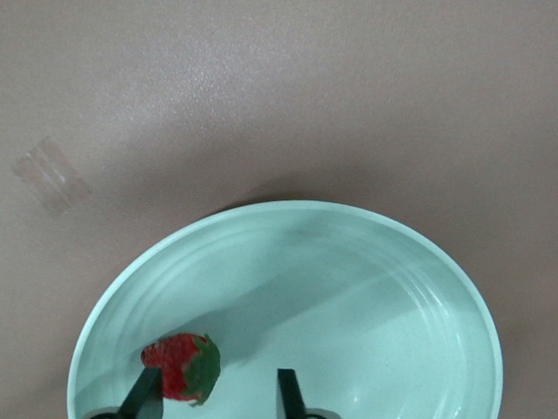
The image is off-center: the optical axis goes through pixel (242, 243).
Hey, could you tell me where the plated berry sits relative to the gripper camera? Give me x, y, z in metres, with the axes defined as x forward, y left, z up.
(0.168, 0.026, -0.054)

